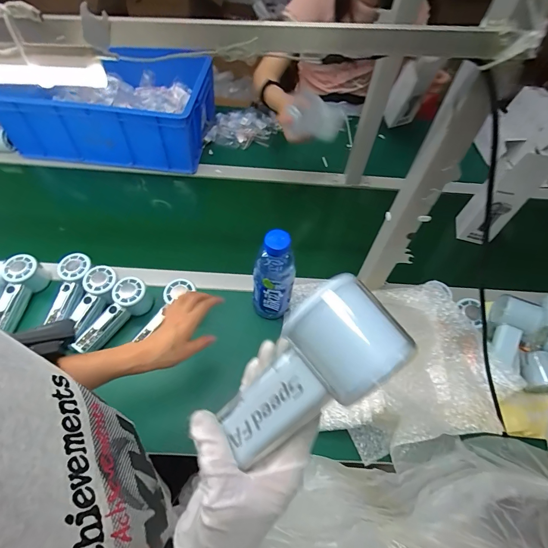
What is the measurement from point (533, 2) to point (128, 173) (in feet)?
2.698

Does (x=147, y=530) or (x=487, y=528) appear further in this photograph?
(x=487, y=528)

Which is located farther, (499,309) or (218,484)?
(499,309)

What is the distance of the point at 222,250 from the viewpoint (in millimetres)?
841

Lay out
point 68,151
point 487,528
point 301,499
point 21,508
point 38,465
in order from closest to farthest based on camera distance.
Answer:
point 21,508, point 38,465, point 487,528, point 301,499, point 68,151

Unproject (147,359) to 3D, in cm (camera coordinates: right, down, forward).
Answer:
(-16.4, 11.0, 42.8)

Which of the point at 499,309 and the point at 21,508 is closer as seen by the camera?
the point at 21,508

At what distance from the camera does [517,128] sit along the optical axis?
2.999ft

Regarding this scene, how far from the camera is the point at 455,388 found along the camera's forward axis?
20.69 inches

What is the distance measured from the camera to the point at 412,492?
430 mm

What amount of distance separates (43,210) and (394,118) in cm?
97.7

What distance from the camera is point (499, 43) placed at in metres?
0.298

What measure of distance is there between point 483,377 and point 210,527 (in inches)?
20.49

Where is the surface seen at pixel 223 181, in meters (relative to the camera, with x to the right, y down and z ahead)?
(-0.133, -0.244, 0.871)

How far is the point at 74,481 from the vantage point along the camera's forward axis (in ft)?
0.688

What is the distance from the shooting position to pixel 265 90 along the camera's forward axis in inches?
32.18

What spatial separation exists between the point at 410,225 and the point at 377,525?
398 mm

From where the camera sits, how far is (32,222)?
82.2 cm

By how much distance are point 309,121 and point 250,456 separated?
64.4 centimetres

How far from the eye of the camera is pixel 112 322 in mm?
590

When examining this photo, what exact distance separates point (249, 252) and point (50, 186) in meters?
0.542

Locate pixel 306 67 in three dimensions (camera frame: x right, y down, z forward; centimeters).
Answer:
(10.0, -62.9, 100.9)

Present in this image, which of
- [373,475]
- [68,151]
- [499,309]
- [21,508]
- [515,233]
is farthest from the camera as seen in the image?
[515,233]
